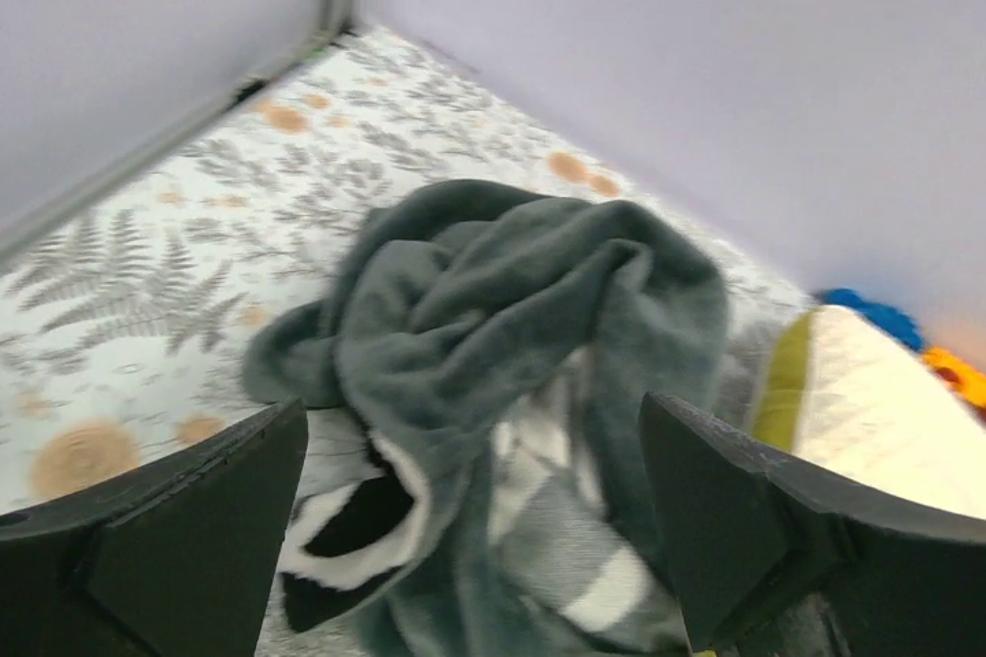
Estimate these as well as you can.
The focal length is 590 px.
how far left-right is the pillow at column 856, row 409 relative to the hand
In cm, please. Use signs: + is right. 24.7
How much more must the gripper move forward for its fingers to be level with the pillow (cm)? 11.7
